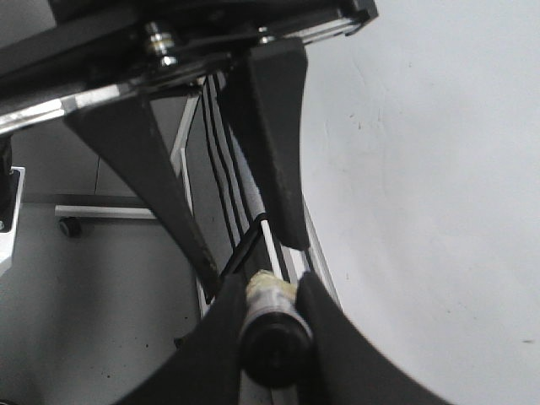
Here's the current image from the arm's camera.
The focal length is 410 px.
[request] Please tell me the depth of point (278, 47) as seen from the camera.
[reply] About 5.2 inches
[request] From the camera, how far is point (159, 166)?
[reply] About 4.8 inches
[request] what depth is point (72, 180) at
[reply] About 45.2 inches
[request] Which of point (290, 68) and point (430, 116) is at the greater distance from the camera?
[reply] Point (430, 116)
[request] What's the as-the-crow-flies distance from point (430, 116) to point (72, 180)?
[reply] About 42.4 inches
